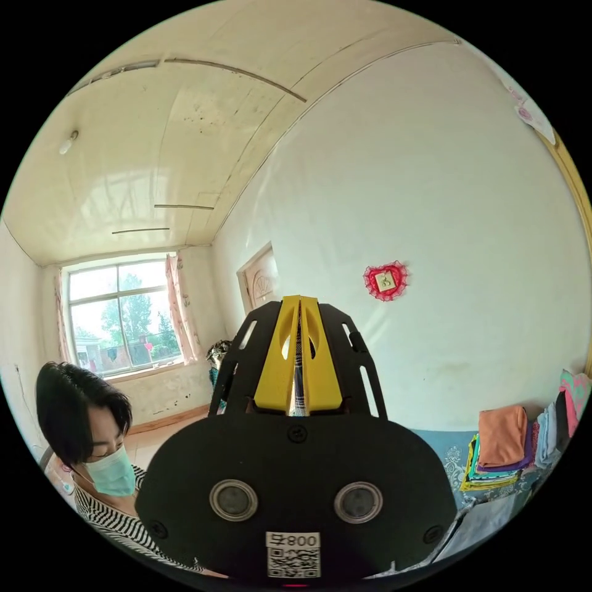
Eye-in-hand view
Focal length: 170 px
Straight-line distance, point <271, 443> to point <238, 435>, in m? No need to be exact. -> 0.01 meters.
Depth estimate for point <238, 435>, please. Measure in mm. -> 43 millimeters.
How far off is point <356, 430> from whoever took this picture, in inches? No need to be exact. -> 2 inches.
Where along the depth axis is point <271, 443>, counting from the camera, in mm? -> 42 millimeters.
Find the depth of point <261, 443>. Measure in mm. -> 42 millimeters.
